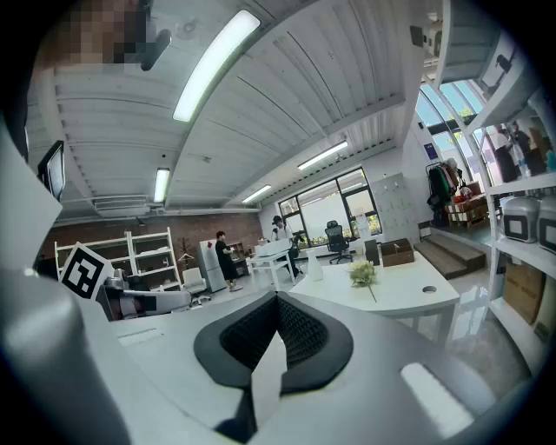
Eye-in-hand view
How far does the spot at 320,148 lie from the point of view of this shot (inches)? 109.9 inches, roughly.
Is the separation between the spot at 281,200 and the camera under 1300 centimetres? Yes.
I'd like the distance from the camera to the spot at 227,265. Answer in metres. Roughly 3.067 metres.
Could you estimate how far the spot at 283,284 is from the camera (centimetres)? Maybe 292.6 centimetres.
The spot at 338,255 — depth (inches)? Roughly 157.4 inches.
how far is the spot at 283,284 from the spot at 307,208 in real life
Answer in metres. Around 3.015 metres, point to point.
